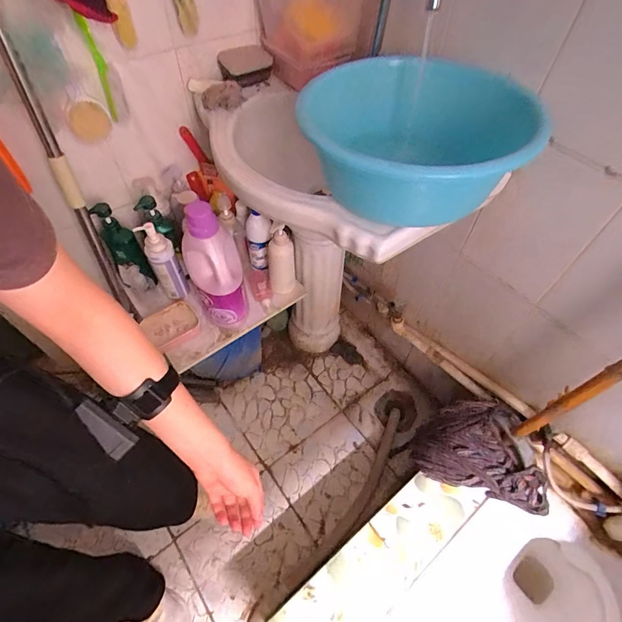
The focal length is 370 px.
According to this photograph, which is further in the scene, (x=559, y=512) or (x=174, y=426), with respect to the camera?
(x=559, y=512)

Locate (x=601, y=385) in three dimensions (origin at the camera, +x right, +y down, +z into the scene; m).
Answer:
(0.504, 0.130, 0.645)

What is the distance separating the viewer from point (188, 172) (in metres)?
0.929

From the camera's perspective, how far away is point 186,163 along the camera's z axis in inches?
35.92

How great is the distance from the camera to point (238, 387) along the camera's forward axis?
1.237 m

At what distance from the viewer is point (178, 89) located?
0.810 meters

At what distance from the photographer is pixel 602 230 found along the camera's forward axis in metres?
0.602

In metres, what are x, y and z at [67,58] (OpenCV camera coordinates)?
(-0.412, -0.428, 0.630)

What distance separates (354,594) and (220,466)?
54.7 cm

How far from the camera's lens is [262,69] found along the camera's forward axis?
0.819 m

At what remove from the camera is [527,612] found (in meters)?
0.870

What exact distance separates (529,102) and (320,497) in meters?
1.034

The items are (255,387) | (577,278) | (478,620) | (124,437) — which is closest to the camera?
(124,437)

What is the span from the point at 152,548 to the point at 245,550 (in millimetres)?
243

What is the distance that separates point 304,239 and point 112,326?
1.928 ft

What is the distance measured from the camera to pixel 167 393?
1.301ft

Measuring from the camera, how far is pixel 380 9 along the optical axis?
28.43 inches

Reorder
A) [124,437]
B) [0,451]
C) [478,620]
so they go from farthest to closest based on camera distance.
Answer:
[478,620]
[0,451]
[124,437]

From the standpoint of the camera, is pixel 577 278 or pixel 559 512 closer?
pixel 577 278

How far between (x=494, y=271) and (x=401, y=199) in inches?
15.21

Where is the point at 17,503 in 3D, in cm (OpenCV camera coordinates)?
(-37.6, 24.6, 47.7)

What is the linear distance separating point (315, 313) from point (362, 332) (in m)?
0.300

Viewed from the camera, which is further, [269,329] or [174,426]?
[269,329]
